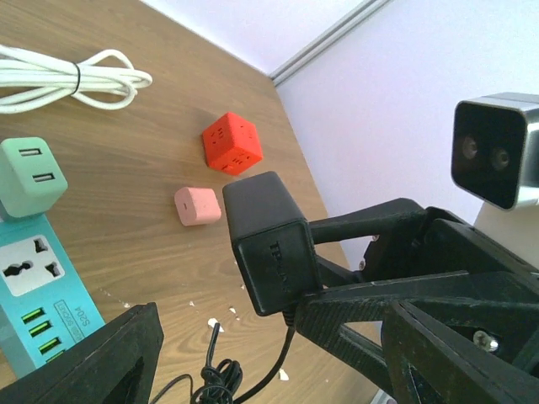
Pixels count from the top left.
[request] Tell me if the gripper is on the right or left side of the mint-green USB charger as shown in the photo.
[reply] right
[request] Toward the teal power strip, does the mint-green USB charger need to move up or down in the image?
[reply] down
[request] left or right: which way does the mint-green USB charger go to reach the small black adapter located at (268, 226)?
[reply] right
